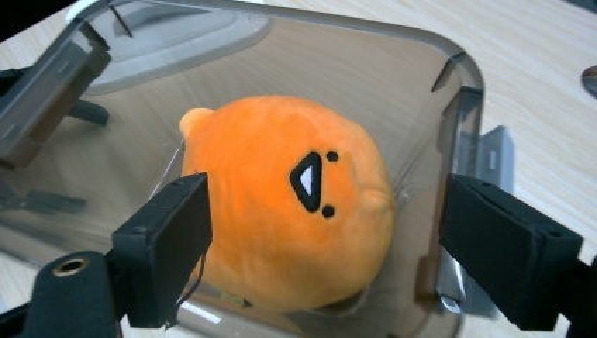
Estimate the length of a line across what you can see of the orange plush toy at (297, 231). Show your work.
Actual size: about 11.0 cm
Opposite edges: (269, 97), (314, 309)
Size in pixels = sqrt((314 - 269)^2 + (309 - 97)^2) = 217 px
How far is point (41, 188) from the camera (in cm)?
26.1
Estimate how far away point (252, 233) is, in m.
0.140
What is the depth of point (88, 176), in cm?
29.0
